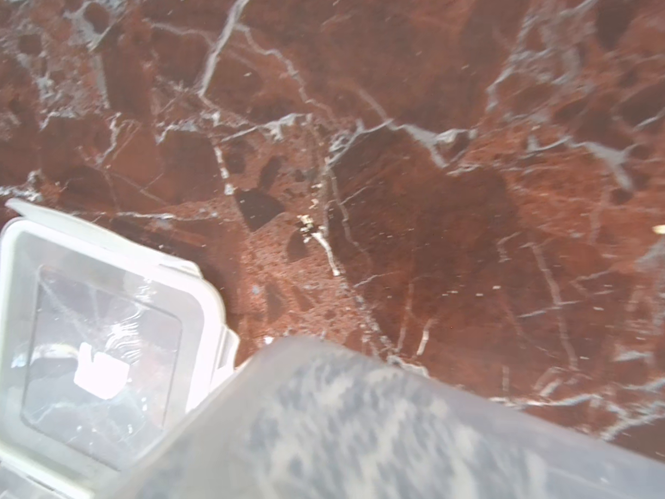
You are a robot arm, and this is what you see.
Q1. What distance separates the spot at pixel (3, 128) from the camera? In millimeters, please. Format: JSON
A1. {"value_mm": 271}

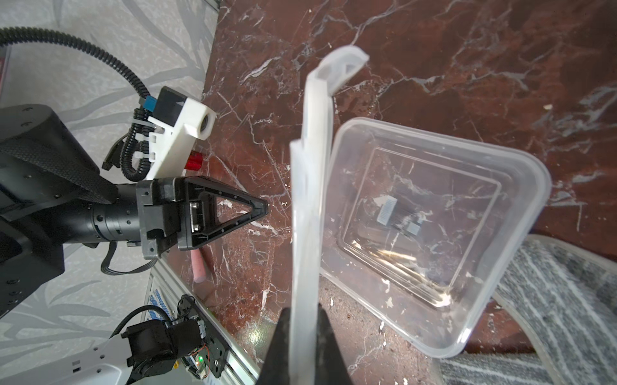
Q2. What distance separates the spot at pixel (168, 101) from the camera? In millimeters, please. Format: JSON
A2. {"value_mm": 209}

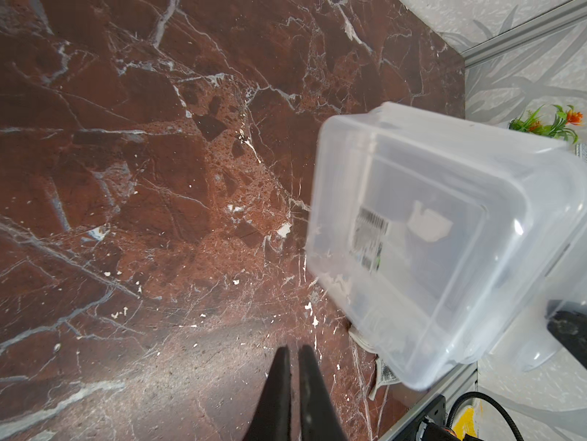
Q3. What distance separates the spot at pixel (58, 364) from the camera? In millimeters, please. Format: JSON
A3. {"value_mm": 181}

